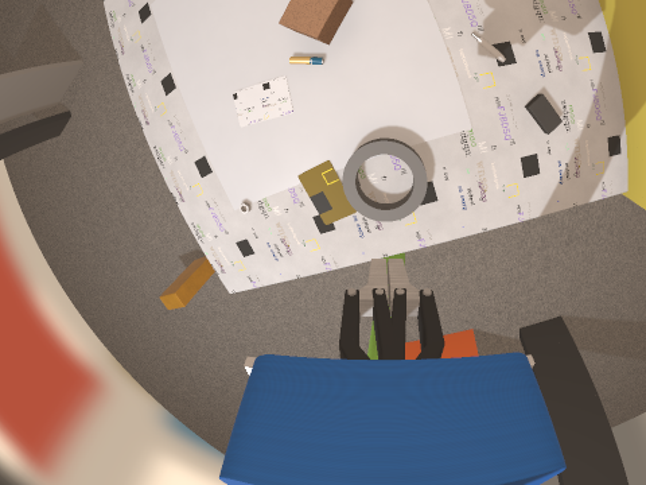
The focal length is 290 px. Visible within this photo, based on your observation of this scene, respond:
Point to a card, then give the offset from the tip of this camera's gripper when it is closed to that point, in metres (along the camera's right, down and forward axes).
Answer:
(326, 193), offset (-0.037, -0.086, 0.229)

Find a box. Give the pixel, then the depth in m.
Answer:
[315,18], 0.256 m

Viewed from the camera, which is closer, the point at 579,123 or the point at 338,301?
the point at 579,123

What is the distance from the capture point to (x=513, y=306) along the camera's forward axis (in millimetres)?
1476

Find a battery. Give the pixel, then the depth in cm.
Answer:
[306,59], 32.3 cm

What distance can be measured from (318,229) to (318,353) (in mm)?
1812

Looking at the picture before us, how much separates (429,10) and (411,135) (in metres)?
0.17

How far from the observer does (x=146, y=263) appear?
2.09m

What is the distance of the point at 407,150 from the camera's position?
33.7 centimetres

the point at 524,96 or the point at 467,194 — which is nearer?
the point at 524,96

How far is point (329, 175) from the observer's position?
40.3cm

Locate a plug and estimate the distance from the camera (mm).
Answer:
(489, 47), 258 mm

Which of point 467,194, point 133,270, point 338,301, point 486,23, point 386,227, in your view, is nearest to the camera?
point 486,23

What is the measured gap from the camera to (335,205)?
1.386ft

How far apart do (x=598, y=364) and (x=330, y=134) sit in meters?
2.82

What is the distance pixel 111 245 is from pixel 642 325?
4.53 meters

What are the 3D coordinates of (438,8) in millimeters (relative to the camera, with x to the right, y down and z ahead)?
(129, -288, 259)

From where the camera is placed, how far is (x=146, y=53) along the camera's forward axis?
0.37m

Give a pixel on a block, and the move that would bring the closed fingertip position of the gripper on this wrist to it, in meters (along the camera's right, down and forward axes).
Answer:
(544, 113), offset (0.230, -0.181, 0.080)

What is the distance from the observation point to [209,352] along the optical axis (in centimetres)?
245.9

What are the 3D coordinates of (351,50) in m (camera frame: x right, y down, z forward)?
(0.029, -0.240, 0.313)

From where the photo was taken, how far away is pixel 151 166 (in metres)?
1.63
